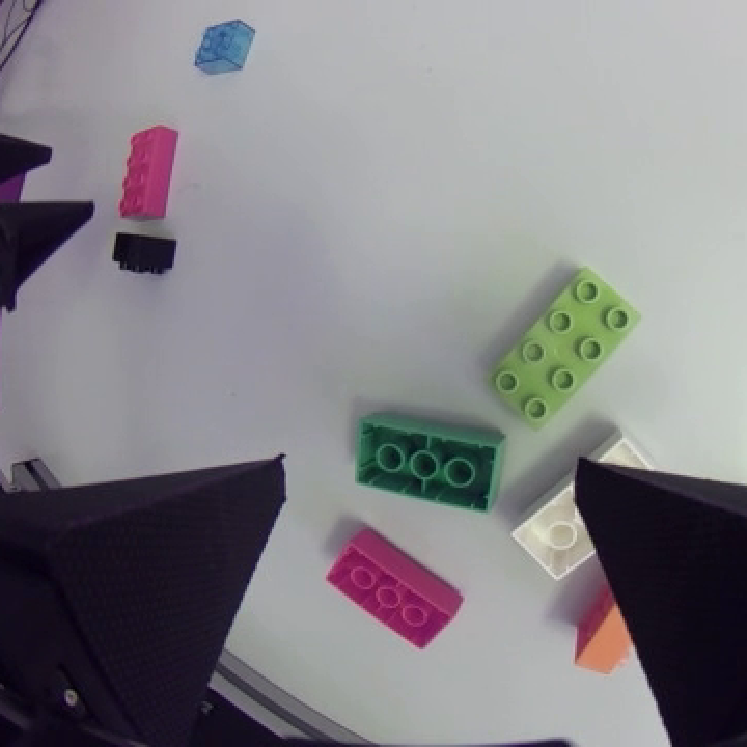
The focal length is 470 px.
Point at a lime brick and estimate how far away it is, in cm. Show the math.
Position in the image: (565, 345)
Edges: (511, 407), (613, 291)
Apparent size = √((613 − 511)² + (407 − 291)²) = 154 px
True size ≈ 6.1 cm
Depth = focal length × true size / apparent size = 470 × 6.1 / 154 = 18.6 cm
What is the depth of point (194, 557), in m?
0.07
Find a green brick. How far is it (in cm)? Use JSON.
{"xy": [430, 457], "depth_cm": 20.8}
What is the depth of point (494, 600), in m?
0.21
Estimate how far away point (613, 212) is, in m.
0.19
